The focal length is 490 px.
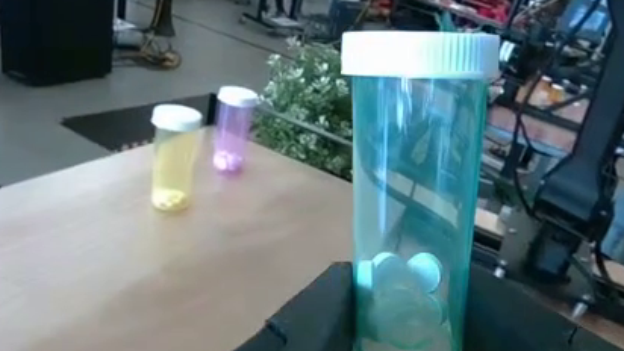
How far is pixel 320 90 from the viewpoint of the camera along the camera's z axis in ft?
1.765

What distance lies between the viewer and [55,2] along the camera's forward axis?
9.785ft

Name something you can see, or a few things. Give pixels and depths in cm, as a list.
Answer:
- green medicine bottle (411,198): 8.4 cm
- yellow bottle (174,155): 30.6 cm
- pink bottle (234,129): 37.1 cm

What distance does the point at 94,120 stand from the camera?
2828 mm

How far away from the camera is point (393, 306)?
88mm

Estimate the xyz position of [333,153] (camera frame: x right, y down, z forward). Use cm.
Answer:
(2.5, -2.3, 53.7)

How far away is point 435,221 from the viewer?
0.276ft

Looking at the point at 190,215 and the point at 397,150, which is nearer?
the point at 397,150

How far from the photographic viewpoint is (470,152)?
8.3 centimetres

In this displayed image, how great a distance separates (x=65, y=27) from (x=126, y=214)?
10.511ft

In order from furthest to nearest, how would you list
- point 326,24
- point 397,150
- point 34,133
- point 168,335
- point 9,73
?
point 326,24
point 9,73
point 34,133
point 168,335
point 397,150

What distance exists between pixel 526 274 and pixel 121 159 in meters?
0.479

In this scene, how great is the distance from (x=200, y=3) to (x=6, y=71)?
3.343 metres

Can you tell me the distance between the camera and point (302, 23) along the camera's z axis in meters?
5.935

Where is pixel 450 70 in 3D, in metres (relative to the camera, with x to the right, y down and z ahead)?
(0.022, -0.017, 0.077)

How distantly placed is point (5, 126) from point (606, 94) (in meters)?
2.703

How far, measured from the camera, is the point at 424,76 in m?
0.078

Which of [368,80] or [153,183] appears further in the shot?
[153,183]
